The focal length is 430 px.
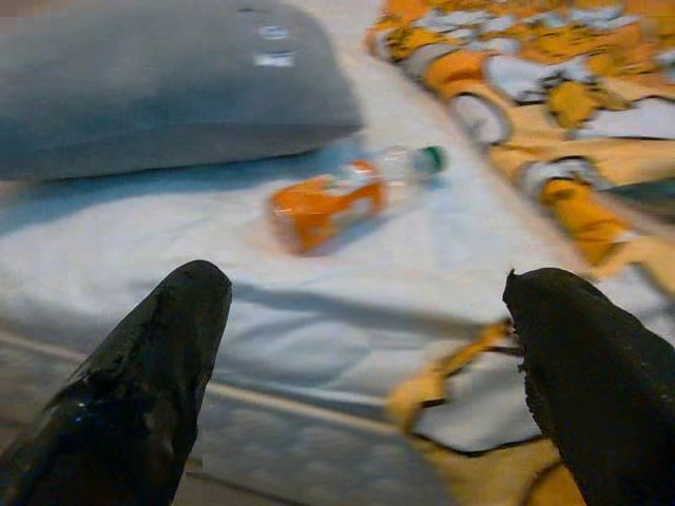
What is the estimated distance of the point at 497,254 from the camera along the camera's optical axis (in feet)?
1.236

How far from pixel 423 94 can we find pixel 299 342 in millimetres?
429

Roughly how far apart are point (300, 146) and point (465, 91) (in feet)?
0.763

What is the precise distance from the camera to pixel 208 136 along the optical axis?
42.6 cm

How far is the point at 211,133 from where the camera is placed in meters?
0.422

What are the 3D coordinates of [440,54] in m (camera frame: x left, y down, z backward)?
(-0.143, -0.270, -0.589)

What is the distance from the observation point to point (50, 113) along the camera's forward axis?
38.5 cm

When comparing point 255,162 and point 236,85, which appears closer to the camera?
point 236,85

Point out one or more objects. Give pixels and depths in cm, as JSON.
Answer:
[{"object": "orange bottle", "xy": [344, 197], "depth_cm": 37.4}]

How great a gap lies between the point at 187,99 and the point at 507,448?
1.291ft

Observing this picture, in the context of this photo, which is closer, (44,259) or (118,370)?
(118,370)

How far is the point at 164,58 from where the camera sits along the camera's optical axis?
0.392 m

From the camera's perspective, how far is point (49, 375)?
47.0cm

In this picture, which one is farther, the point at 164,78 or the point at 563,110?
the point at 563,110

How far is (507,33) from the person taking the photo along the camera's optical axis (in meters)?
0.767

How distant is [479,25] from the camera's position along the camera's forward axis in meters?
0.826

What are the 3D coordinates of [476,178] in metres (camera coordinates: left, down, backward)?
(-0.150, -0.077, -0.459)

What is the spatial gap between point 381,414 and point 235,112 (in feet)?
0.989
